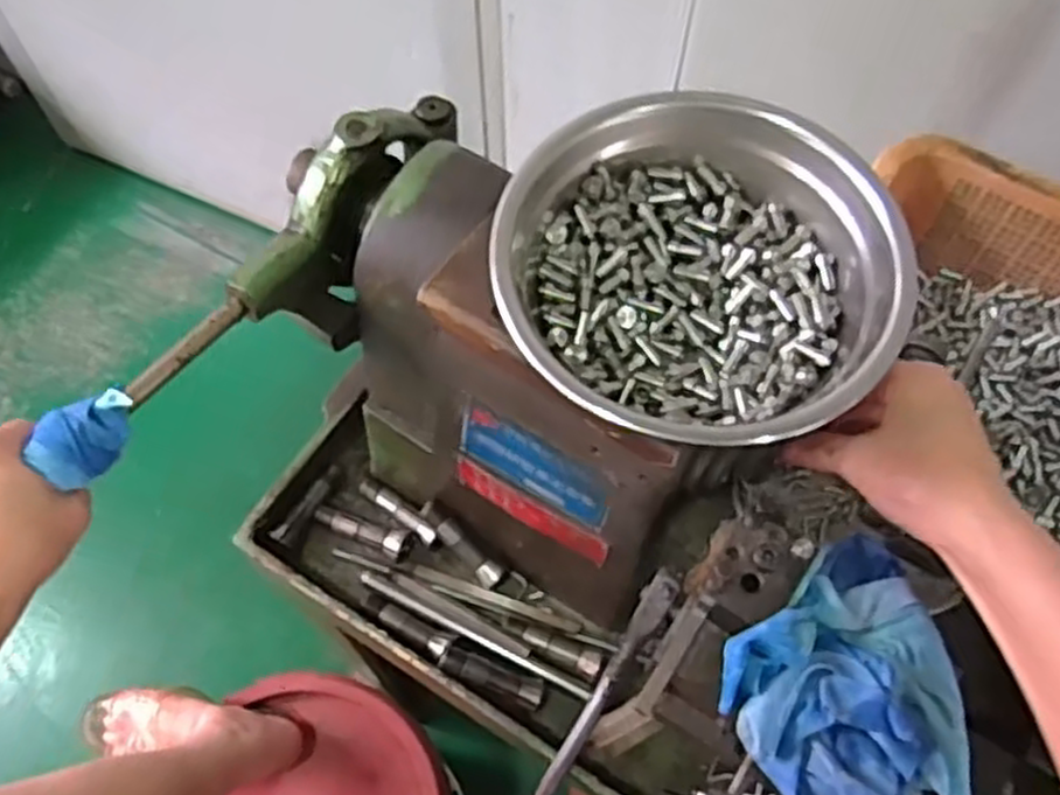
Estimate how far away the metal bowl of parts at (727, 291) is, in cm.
39.9
